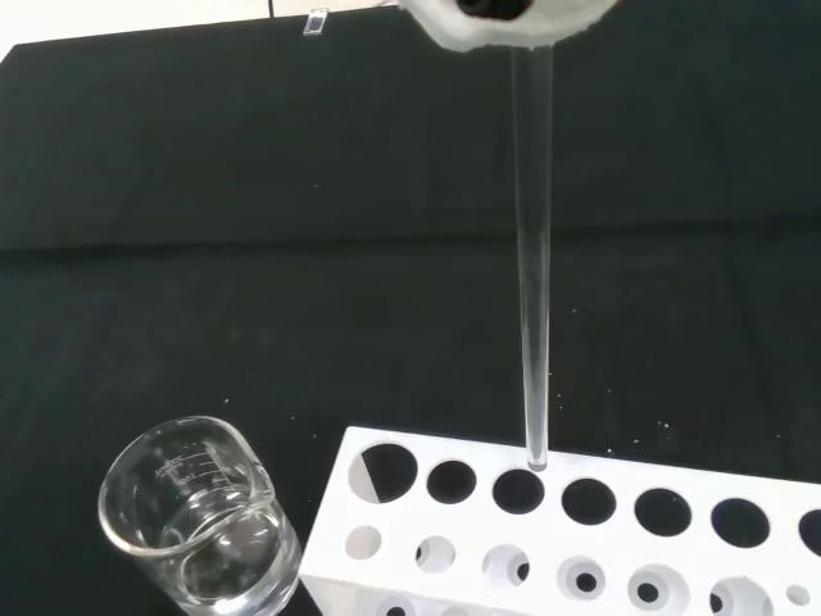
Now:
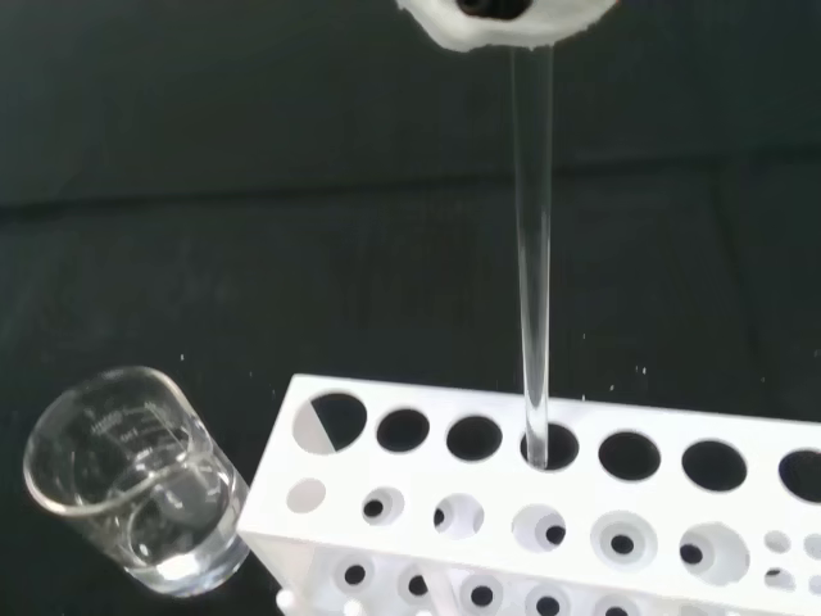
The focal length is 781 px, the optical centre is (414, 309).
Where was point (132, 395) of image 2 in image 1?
[196, 440]
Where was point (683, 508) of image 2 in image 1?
[712, 562]
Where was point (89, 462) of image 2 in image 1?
[149, 499]
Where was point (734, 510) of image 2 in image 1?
[758, 564]
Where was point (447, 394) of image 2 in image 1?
[491, 449]
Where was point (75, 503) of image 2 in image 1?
[137, 539]
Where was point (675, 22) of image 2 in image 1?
[689, 94]
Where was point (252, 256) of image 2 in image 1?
[291, 305]
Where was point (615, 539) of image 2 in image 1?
[640, 588]
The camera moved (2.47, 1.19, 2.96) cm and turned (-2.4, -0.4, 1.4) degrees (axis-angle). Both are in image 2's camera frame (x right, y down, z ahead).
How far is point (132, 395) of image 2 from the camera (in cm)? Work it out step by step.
Match in image 1: (196, 440)
Lens distortion: small
Without the rotation = (196, 440) rotated by (2.4, 0.4, -1.4) degrees = (206, 412)
Disparity in x = 206 − 132 = 74 px
Pixels from centre = 206 − 414 = -208 px
Depth = (focal length × move right − pixels from centre × move ahead) / disparity = (781 × 2.47 − (-208) × 2.96) / 74 = (1929.07 − (-615.68)) / 74 = 2544.75 / 74 = 34.4 cm
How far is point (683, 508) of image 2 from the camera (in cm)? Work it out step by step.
Match in image 1: (712, 562)
Lens distortion: small
Without the rotation = (712, 562) rotated by (2.4, 0.4, -1.4) degrees = (720, 520)
Disparity in x = 720 − 683 = 37 px
Pixels from centre = 720 − 414 = 306 px
Depth = (focal length × move right − pixels from centre × move ahead) / disparity = (781 × 2.47 − 306 × 2.96) / 37 = (1929.07 − 905.76) / 37 = 1023.31 / 37 = 27.7 cm
